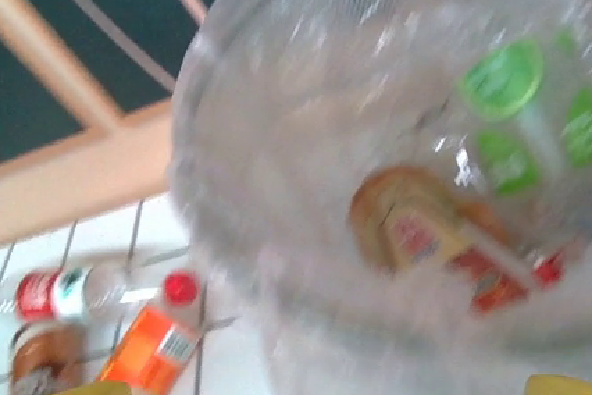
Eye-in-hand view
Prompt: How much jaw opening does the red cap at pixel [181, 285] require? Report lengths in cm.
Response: Approximately 3.3cm

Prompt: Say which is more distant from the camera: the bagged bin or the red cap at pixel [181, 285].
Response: The red cap

